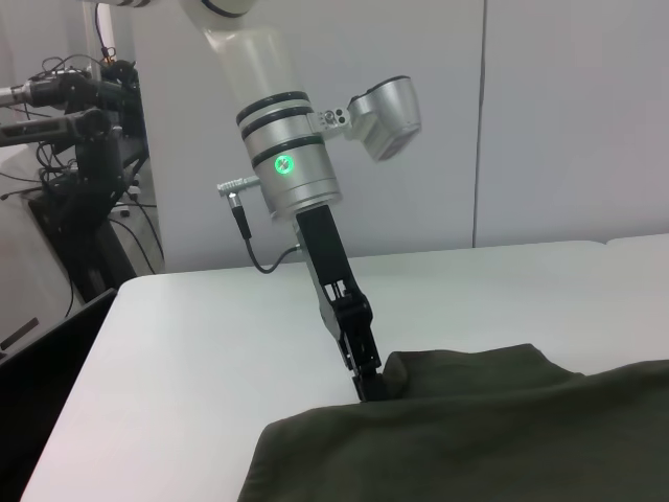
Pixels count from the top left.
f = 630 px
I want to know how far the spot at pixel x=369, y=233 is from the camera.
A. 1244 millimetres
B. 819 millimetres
B

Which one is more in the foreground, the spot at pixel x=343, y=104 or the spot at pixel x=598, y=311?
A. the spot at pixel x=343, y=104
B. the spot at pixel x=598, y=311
B

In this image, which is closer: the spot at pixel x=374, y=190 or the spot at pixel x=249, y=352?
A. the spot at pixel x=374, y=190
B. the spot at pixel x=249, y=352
B

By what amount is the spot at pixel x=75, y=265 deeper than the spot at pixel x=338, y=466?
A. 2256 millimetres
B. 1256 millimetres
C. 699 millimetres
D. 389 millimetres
B

